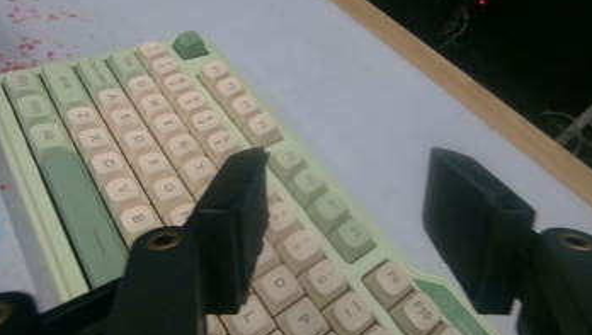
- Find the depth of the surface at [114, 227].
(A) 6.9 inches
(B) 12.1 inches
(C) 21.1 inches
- A
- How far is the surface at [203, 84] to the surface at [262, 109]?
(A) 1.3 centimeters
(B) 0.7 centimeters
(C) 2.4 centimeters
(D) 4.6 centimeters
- D
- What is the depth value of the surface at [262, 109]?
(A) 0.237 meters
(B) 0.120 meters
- A
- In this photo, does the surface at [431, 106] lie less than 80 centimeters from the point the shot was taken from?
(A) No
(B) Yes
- B
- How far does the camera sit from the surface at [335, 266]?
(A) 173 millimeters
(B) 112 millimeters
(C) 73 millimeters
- A
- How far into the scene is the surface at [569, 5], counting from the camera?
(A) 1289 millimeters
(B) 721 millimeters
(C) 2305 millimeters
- A
